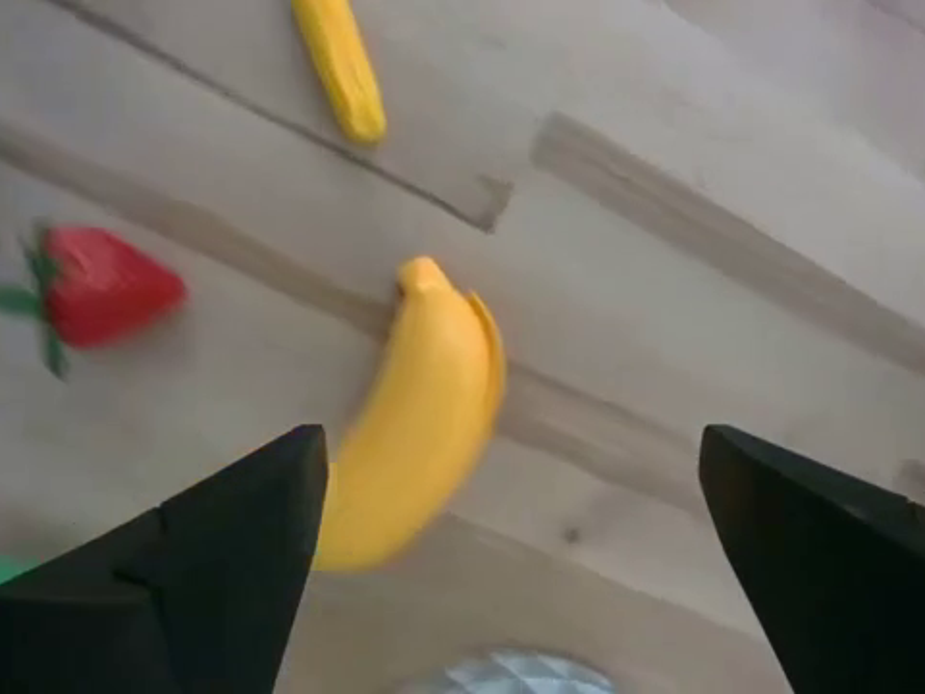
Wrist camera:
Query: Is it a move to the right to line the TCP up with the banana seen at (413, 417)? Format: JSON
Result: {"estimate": false}
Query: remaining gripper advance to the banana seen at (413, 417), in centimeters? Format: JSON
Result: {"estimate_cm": 6.3}
